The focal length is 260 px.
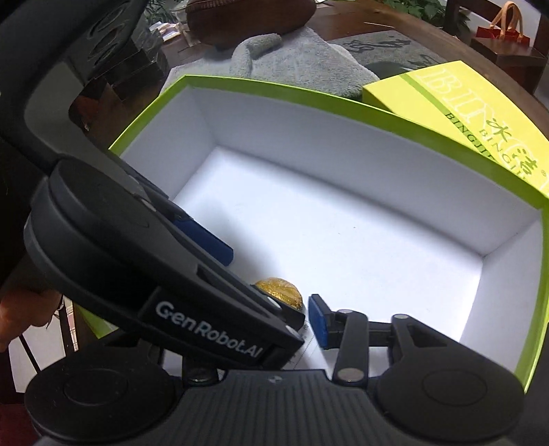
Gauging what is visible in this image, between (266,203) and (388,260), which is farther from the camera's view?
(266,203)

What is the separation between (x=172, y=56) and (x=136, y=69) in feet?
0.432

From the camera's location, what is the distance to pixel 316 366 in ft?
0.505

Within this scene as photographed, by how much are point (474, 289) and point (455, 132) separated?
14.4 cm

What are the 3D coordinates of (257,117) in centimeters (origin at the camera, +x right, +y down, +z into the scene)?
(-1.3, -8.3, 18.8)

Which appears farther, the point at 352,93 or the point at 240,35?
the point at 240,35

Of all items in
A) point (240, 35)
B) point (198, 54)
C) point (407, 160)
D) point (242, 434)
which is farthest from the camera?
point (198, 54)

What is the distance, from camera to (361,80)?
261 mm

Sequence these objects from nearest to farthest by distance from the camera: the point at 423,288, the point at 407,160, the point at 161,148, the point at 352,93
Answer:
the point at 407,160 → the point at 423,288 → the point at 161,148 → the point at 352,93

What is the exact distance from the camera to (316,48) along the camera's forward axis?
32.1 cm

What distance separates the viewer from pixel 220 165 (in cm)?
25.1

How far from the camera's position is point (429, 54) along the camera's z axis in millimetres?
296

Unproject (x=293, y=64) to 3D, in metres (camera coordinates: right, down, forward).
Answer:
(0.026, -0.222, 0.308)

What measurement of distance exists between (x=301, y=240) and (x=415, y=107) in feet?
0.580

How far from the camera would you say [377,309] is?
163 mm

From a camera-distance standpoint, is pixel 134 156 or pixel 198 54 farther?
pixel 198 54

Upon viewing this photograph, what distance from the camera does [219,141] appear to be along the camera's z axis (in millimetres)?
255

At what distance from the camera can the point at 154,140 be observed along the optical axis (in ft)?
0.626

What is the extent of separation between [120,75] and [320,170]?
424mm

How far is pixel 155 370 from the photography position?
0.169 feet

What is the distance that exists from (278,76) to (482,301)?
1.088 feet

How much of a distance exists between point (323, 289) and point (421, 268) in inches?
3.06

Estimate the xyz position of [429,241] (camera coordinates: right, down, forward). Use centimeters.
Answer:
(12.3, 1.3, 17.7)
